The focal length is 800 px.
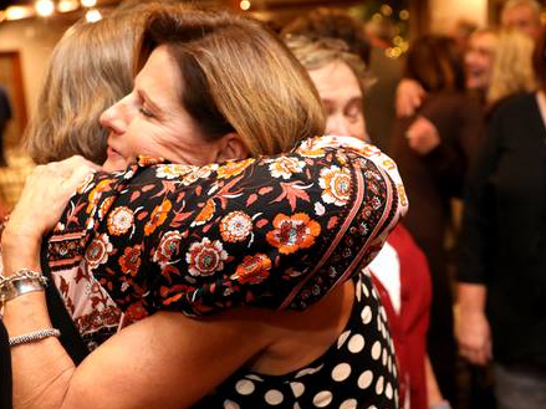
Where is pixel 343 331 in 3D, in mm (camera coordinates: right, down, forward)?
(87, 156, 984)

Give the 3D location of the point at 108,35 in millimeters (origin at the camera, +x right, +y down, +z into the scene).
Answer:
(-246, -253, 1215)

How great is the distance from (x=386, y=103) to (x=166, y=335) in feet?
7.24

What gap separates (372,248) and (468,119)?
2781mm

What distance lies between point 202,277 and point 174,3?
0.56m

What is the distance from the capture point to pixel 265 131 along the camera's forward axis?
1.01 m

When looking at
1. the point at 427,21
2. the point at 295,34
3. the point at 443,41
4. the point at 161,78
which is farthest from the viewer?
the point at 427,21

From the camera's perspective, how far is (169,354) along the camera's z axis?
89 cm

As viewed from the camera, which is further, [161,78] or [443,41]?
[443,41]

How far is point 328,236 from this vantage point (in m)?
0.80

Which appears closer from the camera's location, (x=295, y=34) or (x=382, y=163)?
(x=382, y=163)

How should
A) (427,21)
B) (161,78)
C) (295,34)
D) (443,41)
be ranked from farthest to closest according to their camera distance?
(427,21), (443,41), (295,34), (161,78)

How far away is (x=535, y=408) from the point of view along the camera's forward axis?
229 centimetres

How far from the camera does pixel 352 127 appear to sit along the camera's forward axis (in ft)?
6.02

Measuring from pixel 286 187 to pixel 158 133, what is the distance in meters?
0.30

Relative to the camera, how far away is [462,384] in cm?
424

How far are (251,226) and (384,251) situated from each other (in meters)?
0.86

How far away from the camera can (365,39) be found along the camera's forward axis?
234cm

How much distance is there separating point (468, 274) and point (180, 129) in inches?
61.5

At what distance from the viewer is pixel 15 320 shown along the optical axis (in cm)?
91

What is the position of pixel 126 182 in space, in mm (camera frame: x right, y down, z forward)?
(-163, -25, 895)

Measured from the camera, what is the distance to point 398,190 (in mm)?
898

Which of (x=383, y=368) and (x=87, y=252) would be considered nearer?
(x=87, y=252)
